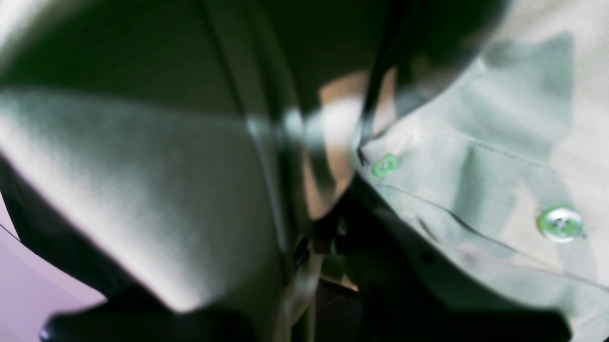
Could you estimate how far the surface at (46, 287) is from the camera (inches)? Reply in plain English.
Looking through the camera, the surface at (46, 287) is about 17.1 in away.
Along the viewing direction, how far away is the surface at (26, 243) (inches)? Reply in plain English.
The depth of the surface at (26, 243) is 15.5 in.
For the log: distance between the surface at (26, 243) and the surface at (46, 287) (inches)? Reply in plain English.
Measured in 3D, the distance from the surface at (26, 243) to the surface at (46, 287) is 3.8 in.
